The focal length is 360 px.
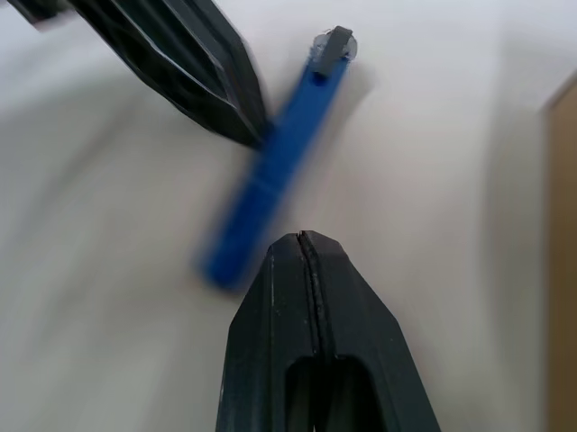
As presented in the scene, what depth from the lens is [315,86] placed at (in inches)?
5.55

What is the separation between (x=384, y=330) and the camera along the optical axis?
0.204 ft

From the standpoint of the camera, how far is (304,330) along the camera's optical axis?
0.061 metres

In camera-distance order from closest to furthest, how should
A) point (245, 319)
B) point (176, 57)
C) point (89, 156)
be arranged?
point (245, 319) < point (176, 57) < point (89, 156)

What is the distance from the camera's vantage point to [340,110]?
0.151 m

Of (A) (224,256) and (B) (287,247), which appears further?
(A) (224,256)

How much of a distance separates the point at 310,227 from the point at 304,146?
0.032 metres

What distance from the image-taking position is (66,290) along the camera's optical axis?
11.0cm

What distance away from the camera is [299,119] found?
13.4 cm

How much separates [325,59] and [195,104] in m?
0.062

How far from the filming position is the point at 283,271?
71 mm

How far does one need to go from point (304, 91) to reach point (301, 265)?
0.287 ft

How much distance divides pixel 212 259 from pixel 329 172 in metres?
0.054

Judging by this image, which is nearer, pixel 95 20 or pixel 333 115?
pixel 95 20

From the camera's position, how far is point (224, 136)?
4.91 inches

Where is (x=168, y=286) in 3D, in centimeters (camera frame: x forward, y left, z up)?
(10.8, 3.6, -2.2)

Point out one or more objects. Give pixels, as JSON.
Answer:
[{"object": "cutter", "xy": [270, 181]}]

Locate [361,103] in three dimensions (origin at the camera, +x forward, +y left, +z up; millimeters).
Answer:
(153, -34, 49)
